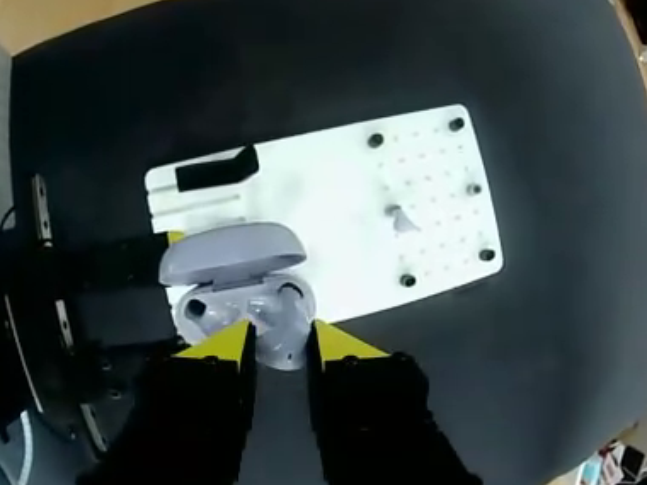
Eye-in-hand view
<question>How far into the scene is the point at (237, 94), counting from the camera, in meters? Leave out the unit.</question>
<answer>0.289</answer>
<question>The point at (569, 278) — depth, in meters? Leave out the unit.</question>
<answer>0.325</answer>
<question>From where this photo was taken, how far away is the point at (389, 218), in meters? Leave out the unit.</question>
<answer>0.298</answer>
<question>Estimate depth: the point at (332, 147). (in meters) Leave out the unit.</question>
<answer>0.292</answer>
